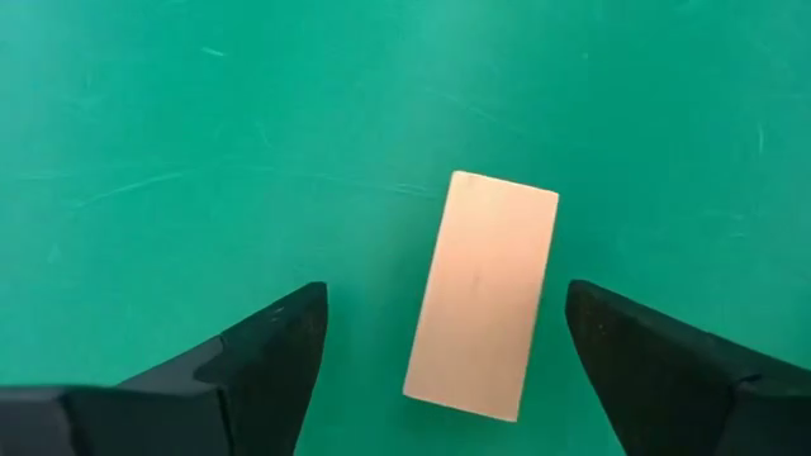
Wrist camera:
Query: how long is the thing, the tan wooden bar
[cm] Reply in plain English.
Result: My estimate is 5.8 centimeters.
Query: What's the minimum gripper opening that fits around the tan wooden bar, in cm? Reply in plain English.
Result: 2.8 centimeters wide.
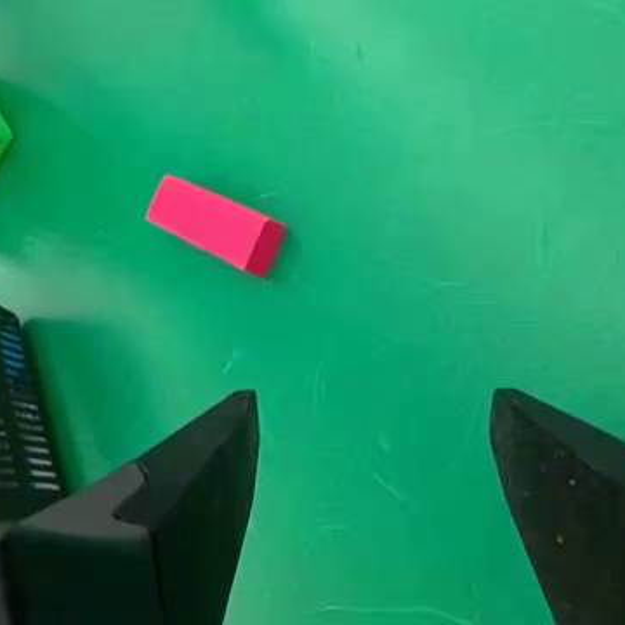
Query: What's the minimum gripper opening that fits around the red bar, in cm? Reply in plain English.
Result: 2.5 centimeters wide.
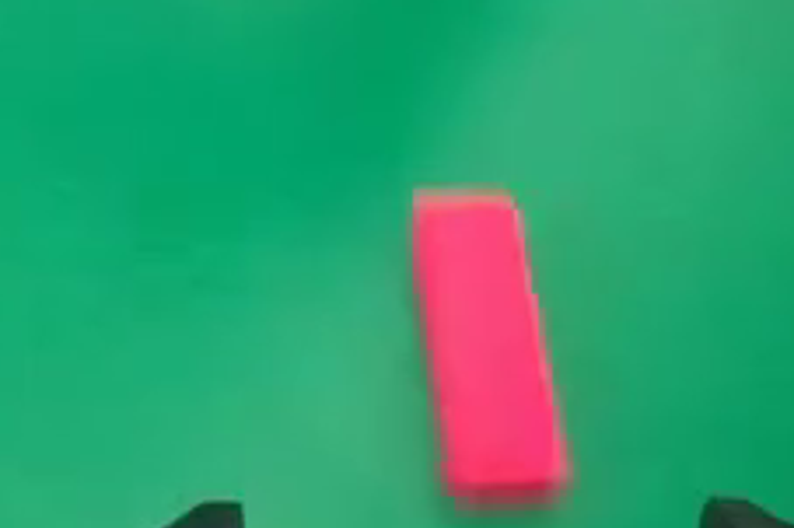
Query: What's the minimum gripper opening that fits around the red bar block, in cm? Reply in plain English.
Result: 2.8 centimeters wide.
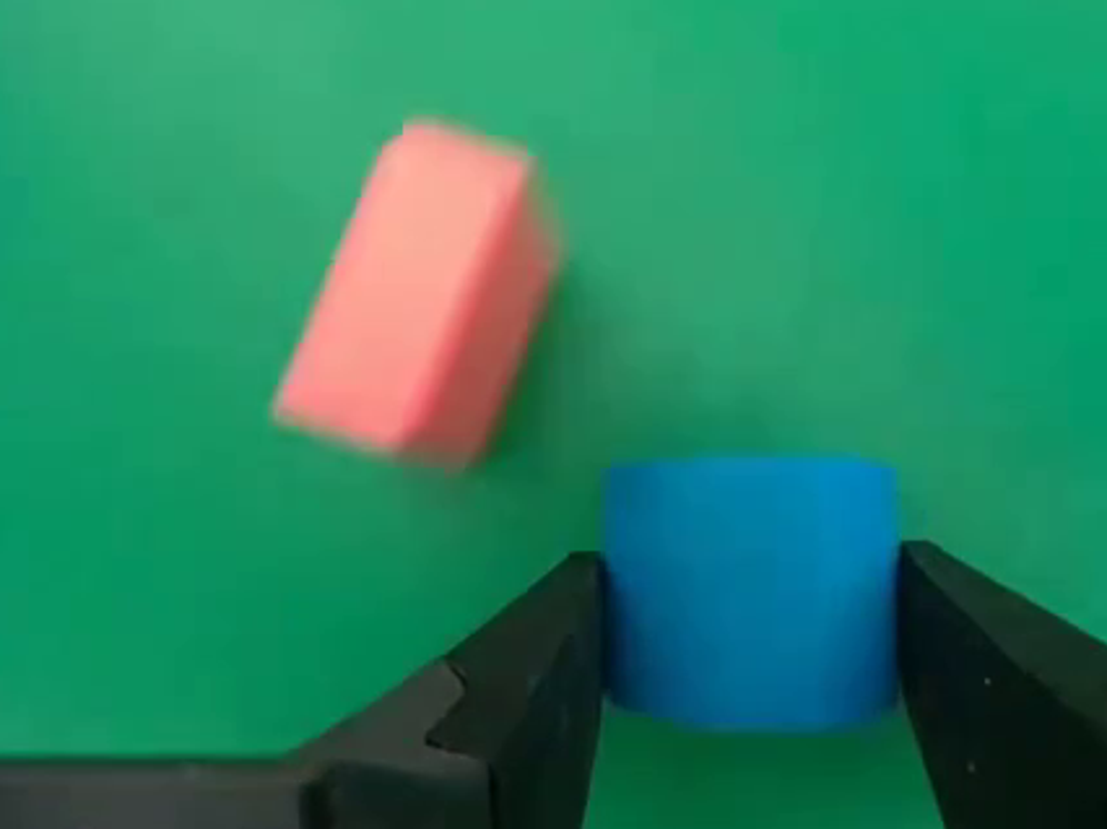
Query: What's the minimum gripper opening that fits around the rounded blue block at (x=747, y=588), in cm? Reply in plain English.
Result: 3.2 centimeters wide.
